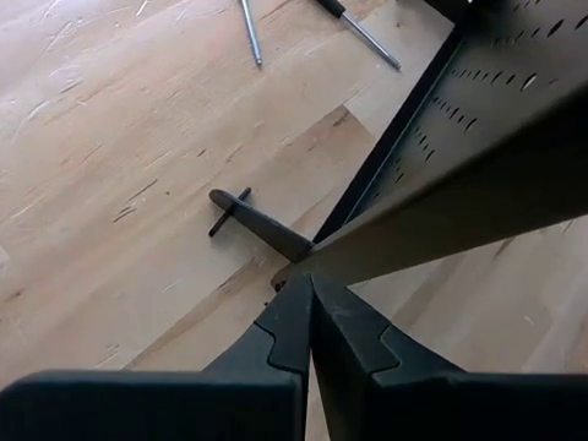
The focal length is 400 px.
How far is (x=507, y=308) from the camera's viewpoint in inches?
11.14

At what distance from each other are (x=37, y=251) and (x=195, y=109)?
13.1cm

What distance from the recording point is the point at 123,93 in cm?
25.6

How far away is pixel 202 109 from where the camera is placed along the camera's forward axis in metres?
0.27

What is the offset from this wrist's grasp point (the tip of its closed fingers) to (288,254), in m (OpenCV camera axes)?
(-0.009, 0.001, 0.135)

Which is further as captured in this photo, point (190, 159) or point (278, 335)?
point (190, 159)

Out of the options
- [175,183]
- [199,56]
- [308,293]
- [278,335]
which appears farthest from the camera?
[199,56]

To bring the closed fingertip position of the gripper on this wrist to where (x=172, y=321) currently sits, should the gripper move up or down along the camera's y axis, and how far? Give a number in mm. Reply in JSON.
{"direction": "down", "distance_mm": 39}

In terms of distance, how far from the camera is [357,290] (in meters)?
0.26

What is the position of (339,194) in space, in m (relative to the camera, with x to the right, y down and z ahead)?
(0.031, -0.018, 0.273)

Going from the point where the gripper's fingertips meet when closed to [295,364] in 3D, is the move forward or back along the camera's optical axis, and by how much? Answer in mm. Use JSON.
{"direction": "back", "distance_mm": 50}

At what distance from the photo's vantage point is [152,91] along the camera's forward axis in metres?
0.26

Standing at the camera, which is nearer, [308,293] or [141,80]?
[308,293]

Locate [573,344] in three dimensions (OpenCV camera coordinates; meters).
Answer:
(0.200, 0.089, 0.288)

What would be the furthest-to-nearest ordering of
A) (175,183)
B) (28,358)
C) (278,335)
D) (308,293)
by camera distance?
(175,183) > (28,358) > (308,293) > (278,335)

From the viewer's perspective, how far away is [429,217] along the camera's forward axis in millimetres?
85

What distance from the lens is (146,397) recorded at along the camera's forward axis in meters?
0.03

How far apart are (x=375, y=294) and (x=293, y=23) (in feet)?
0.69

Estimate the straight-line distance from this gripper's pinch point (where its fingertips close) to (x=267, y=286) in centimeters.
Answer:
14.0

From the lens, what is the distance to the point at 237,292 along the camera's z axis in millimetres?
240

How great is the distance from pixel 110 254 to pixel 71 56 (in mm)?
136

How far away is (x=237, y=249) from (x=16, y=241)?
126 mm

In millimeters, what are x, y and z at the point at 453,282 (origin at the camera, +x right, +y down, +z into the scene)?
(110, 43, 278)

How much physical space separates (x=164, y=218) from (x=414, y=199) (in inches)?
7.42

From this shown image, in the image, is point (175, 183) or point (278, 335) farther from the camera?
point (175, 183)

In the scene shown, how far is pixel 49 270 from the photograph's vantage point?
217mm

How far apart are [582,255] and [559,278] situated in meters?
0.03
